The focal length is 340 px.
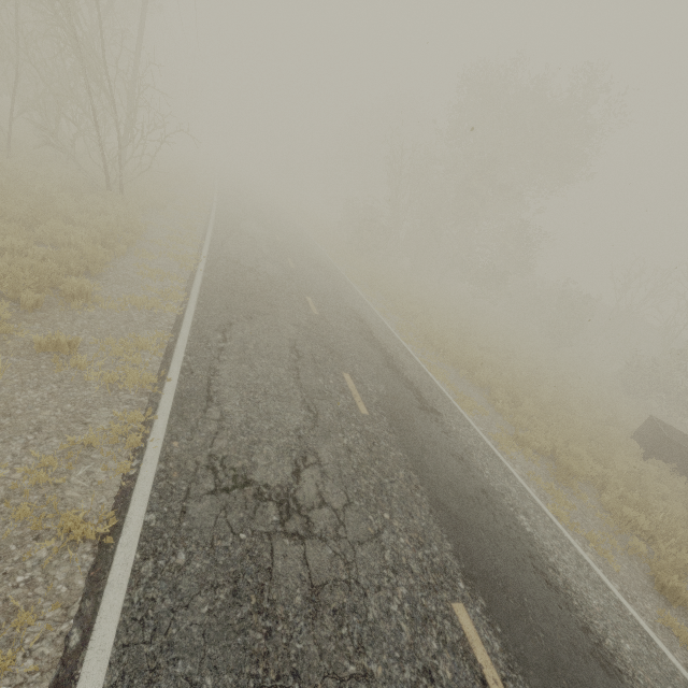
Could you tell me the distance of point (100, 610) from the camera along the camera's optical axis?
2877mm

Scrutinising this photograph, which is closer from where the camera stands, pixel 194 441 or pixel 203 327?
pixel 194 441

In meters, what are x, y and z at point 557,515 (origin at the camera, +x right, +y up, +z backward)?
(4.41, -3.55, -7.12)

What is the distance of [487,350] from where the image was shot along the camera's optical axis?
54.1 feet

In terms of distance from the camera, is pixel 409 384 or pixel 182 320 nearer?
pixel 182 320

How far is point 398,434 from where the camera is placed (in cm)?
688

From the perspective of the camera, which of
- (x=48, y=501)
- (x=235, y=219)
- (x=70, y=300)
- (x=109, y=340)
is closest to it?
(x=48, y=501)

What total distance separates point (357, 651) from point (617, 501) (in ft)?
26.3

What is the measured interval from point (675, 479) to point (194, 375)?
47.0 feet

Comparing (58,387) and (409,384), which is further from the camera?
(409,384)

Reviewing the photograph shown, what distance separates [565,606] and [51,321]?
9.26 metres

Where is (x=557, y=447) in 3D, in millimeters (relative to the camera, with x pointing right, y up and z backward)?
(6097, -2964, -9828)

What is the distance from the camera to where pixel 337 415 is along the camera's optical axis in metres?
6.59

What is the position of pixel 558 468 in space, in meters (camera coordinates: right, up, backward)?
(5.52, -3.19, -8.85)

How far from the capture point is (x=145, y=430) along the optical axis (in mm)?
4629

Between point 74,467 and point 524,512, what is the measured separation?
7.17 m

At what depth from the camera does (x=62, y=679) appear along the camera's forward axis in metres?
2.50

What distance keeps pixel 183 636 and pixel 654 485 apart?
13.4m

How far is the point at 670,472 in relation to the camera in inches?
450

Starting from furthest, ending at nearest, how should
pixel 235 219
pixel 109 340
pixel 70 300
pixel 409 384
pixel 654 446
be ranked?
pixel 235 219
pixel 654 446
pixel 409 384
pixel 70 300
pixel 109 340

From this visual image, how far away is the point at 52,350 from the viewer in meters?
5.40

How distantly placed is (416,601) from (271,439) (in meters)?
2.83
